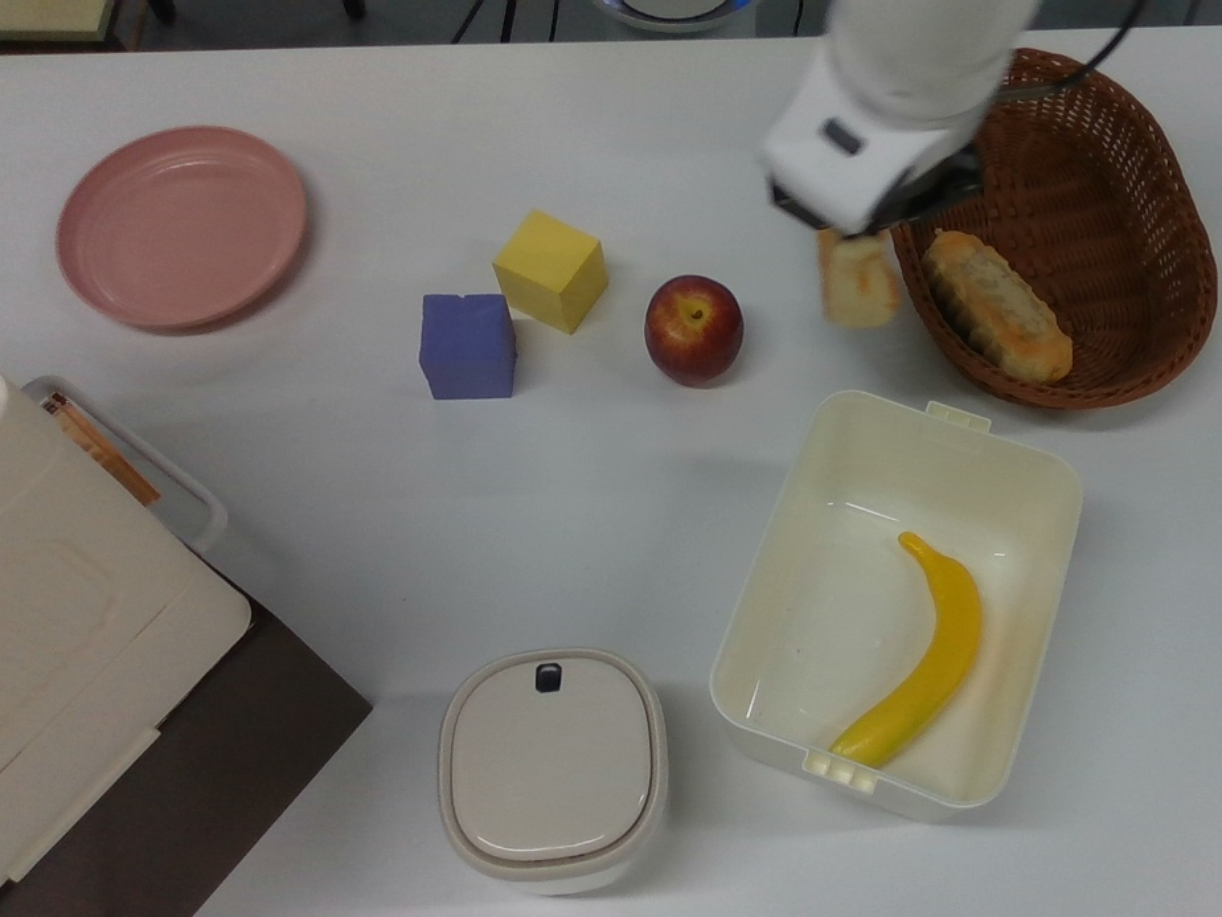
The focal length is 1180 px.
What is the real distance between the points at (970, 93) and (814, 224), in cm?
19.8
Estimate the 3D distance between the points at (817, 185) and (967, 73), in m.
0.09
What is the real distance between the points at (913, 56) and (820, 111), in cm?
6.8
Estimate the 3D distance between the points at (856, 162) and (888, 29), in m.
0.07
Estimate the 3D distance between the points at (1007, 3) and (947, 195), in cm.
23.5
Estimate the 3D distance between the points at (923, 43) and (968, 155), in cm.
21.2
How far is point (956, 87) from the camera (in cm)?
53.5
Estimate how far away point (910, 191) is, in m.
0.64
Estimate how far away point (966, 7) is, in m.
0.47
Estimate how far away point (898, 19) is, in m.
0.49
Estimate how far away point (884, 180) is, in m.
0.56
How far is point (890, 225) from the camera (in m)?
0.74
